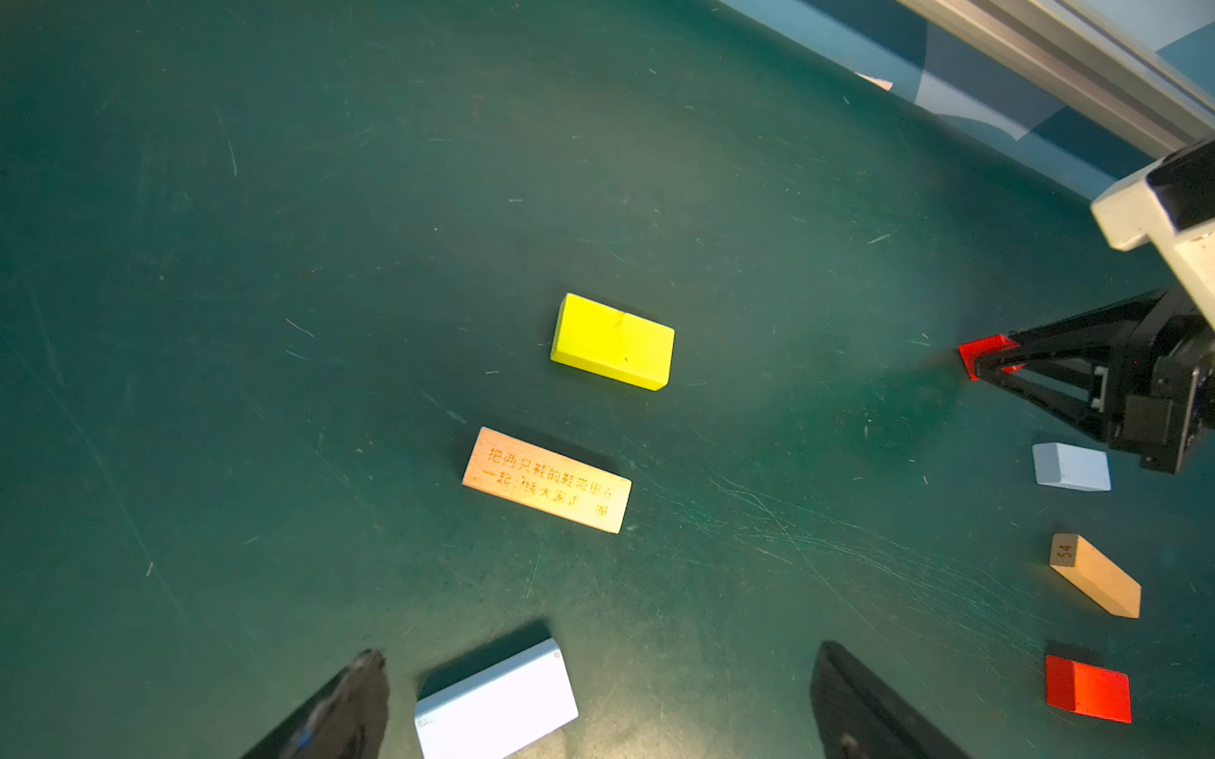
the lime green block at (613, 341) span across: 31 mm
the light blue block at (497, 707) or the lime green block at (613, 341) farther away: the lime green block
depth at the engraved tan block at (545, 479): 188 mm
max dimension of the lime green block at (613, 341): 59 mm
